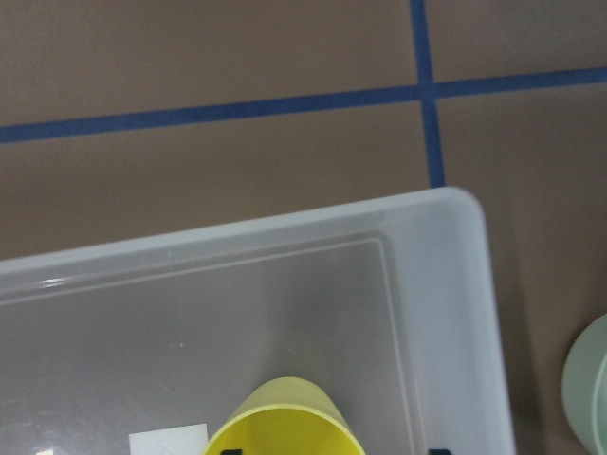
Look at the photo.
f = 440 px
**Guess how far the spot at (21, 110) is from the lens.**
26 cm

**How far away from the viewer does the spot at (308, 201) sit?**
27 cm

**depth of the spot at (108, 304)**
26 cm

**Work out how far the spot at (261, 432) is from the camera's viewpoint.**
26 cm

